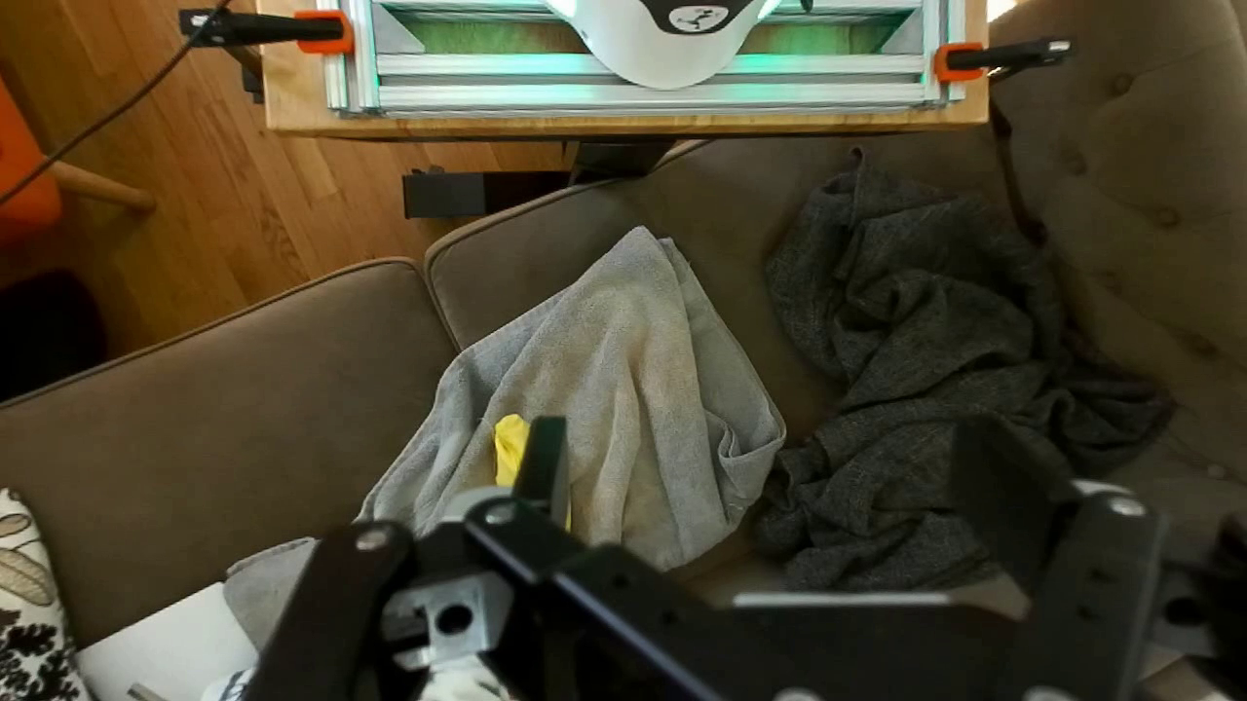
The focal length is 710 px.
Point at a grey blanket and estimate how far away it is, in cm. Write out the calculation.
Pixel: (916, 295)
Opposite edges: (768, 504), (1044, 262)
Size in the image = √((1044 - 768)² + (504 - 262)²) = 367 px
Physical size ≈ 46.3 cm
Distance from the camera = focal length × physical size / size in the image = 710 × 46.3 / 367 = 89.6 cm
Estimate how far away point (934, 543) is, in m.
0.85
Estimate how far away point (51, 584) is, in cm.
83.0
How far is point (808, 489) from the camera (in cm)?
89.7
